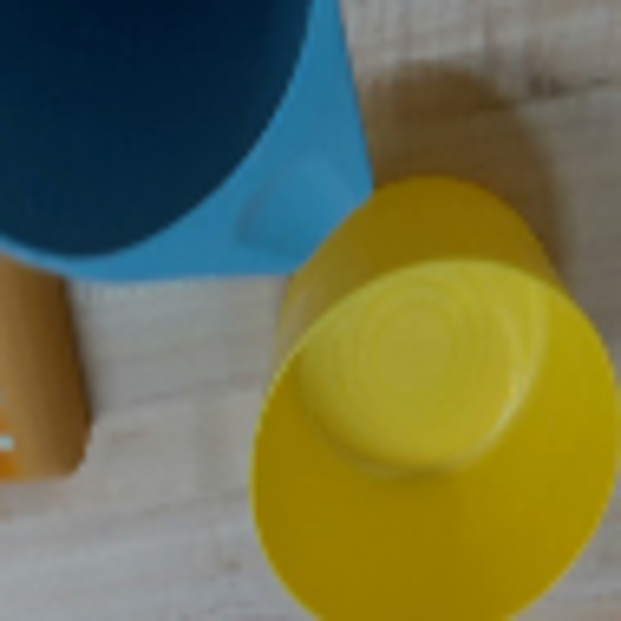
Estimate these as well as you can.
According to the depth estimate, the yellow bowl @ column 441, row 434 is 29 cm from the camera.
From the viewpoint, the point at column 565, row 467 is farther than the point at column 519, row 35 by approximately 4 cm.
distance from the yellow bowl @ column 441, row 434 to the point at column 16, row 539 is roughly 16 cm
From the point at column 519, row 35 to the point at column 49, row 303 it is 15 cm.
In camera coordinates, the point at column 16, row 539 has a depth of 31 cm.
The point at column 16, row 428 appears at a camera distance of 25 cm.
